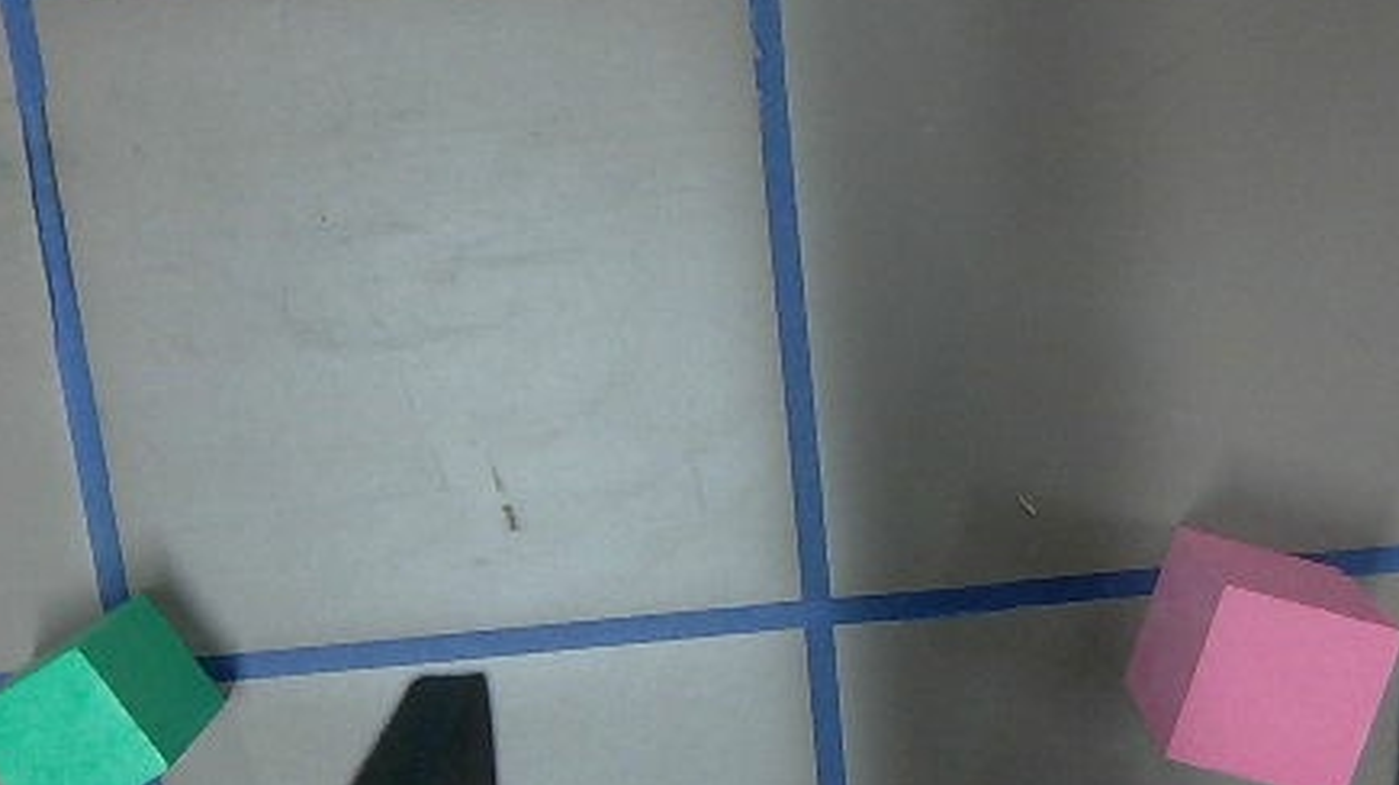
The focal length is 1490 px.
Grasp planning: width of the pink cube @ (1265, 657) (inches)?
3.1 in

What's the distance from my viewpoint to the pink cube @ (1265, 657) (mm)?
466 mm

